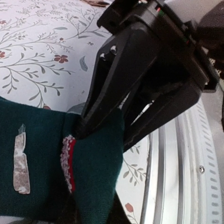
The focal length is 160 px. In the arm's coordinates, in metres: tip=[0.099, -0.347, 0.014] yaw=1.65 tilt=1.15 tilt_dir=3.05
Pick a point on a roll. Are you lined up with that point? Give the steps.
Roll: at (5, 159)
Spot straight below the gripper: (93, 190)
Gap right in the picture ≈ -0.058 m
Gap up in the picture ≈ 0.013 m
Picture right, in the arm's axes = (cos(yaw), sin(yaw)) = (cos(1.65), sin(1.65)) = (-0.079, 0.997)
Picture up, in the arm's axes = (-sin(yaw), cos(yaw)) = (-0.997, -0.079)
Move = gap right · picture right + gap up · picture up = -0.058 · (-0.079, 0.997) + 0.013 · (-0.997, -0.079) = (-0.008, -0.059) m
Goal = tip + move = (0.099, -0.347) + (-0.008, -0.059) = (0.091, -0.406) m
Length of the move = √((-0.008)² + (-0.059)²) = 0.060 m
Lined up (within 0.02 m)? 0.060 ≥ 0.02, so no
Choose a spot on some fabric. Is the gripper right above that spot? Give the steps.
Fabric: at (89, 210)
Spot straight below the gripper: (93, 190)
Gap right in the picture ≈ -0.012 m
Gap up in the picture ≈ -0.014 m
Picture right, in the arm's axes = (cos(yaw), sin(yaw)) = (cos(1.65), sin(1.65)) = (-0.079, 0.997)
Picture up, in the arm's axes = (-sin(yaw), cos(yaw)) = (-0.997, -0.079)
Move = gap right · picture right + gap up · picture up = -0.012 · (-0.079, 0.997) + (-0.014) · (-0.997, -0.079) = (0.015, -0.011) m
Goal = tip + move = (0.099, -0.347) + (0.015, -0.011) = (0.114, -0.358) m
Length of the move = √(0.015² + (-0.011)²) = 0.019 m
Lined up (within 0.02 m)? 0.019 < 0.02, so yes
